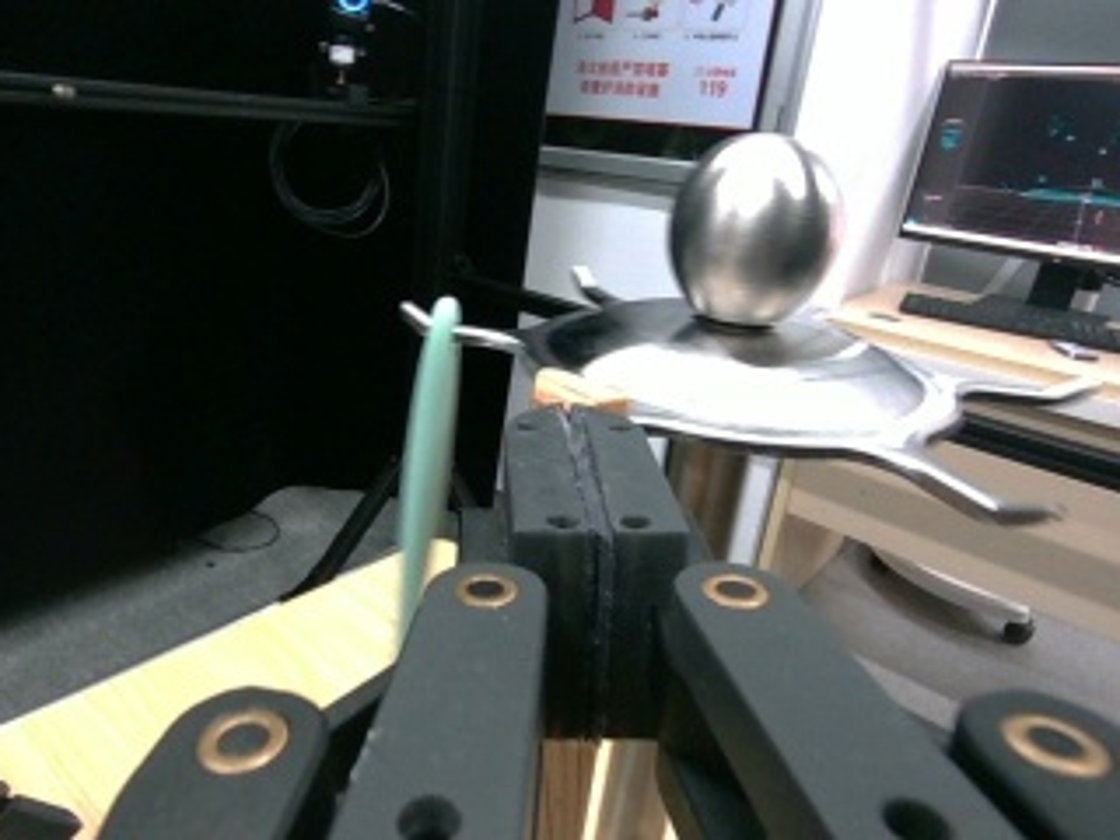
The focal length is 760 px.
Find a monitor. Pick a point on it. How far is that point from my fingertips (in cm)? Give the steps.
Where the fingertips would meet: pixel (562, 478), depth ≈ 11.2 cm
Monitor: pixel (1083, 162), depth ≈ 138.8 cm
Forward = object depth − fingertip depth = 138.8 − 11.2 = 127.6 cm
Right of the fingertips ≈ 106.5 cm
Down from the fingertips ≈ -48.6 cm
Total distance = √(forward² + right² + down²) = √(127.6² + 106.5² + (-48.6)²) = 173.2 cm
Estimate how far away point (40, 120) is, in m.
1.170
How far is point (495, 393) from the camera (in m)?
1.904
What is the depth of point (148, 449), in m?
1.509
